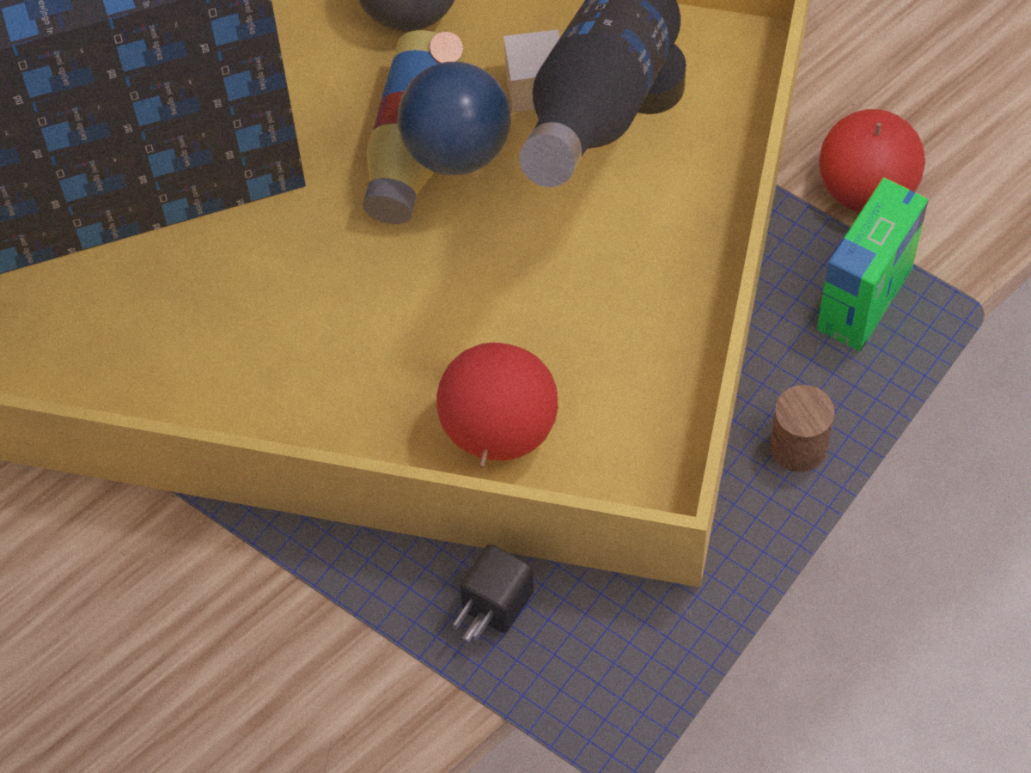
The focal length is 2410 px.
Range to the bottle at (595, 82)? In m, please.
1.32
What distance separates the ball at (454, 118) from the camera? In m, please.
1.38
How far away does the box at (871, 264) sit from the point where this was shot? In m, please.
1.35
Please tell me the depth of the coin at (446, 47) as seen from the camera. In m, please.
1.46
